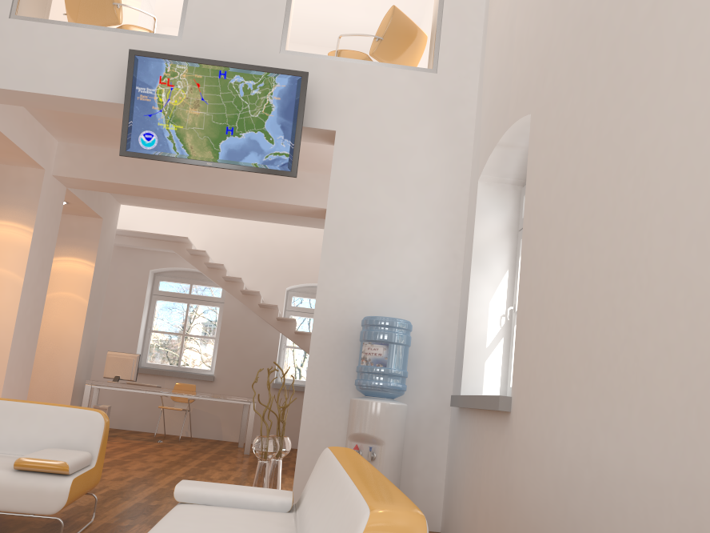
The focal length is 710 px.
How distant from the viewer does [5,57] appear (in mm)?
5658

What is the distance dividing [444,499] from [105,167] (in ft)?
17.4

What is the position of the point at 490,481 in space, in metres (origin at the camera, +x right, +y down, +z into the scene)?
(0.77, 1.22, 4.03)

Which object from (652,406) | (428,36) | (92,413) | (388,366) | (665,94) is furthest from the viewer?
(428,36)

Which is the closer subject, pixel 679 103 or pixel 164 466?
pixel 679 103

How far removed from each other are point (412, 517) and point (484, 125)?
4.22 m

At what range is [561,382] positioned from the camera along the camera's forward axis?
10.1ft

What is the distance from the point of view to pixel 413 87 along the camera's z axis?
583 centimetres

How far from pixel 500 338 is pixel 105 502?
302 centimetres

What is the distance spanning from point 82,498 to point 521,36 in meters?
4.30

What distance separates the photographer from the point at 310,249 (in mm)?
12059

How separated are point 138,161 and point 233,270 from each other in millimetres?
4044

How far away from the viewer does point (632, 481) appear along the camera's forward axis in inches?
91.3

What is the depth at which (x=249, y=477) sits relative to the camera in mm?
7144

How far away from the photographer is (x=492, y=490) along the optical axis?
3.96 metres

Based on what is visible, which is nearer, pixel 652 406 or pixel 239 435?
pixel 652 406

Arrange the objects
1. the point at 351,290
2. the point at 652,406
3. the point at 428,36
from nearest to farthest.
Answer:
the point at 652,406 → the point at 351,290 → the point at 428,36

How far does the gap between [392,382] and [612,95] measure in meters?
2.68

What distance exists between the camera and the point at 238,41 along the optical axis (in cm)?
581

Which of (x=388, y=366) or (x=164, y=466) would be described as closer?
(x=388, y=366)

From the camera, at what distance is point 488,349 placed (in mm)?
5179

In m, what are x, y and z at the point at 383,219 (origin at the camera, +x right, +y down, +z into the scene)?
(0.22, -0.37, 5.62)

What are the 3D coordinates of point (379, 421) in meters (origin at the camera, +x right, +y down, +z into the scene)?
(0.17, 1.07, 4.89)
